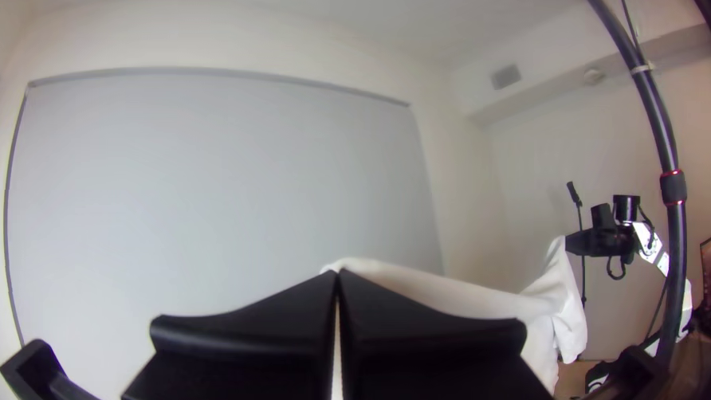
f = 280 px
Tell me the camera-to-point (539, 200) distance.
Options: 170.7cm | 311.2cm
170.7cm
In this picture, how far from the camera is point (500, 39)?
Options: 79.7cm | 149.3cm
149.3cm
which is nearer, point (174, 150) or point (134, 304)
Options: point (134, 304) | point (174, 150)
point (134, 304)
